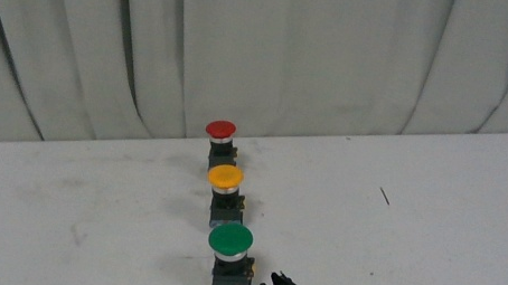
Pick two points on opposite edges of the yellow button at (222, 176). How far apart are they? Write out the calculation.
Physical size ≈ 3.6 cm
Endpoints: (207, 176), (242, 176)
Size in the image = 242 - 207 = 35 px
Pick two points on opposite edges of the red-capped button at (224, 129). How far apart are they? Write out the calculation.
Physical size ≈ 3.6 cm
Endpoints: (206, 129), (235, 129)
Size in the image = 235 - 206 = 29 px
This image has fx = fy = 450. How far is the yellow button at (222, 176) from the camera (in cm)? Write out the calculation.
Depth = focal length × physical size / size in the image = 450 × 3.6 / 35 = 46.3 cm
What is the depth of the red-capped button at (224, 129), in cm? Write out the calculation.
Depth = focal length × physical size / size in the image = 450 × 3.6 / 29 = 55.9 cm
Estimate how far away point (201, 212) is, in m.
0.537
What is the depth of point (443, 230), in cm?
49.9
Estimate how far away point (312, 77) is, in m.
0.619
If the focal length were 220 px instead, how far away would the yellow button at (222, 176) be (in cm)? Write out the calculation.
Depth = focal length × physical size / size in the image = 220 × 3.6 / 35 = 22.6 cm
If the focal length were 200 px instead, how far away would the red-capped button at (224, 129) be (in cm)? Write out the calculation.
Depth = focal length × physical size / size in the image = 200 × 3.6 / 29 = 24.8 cm
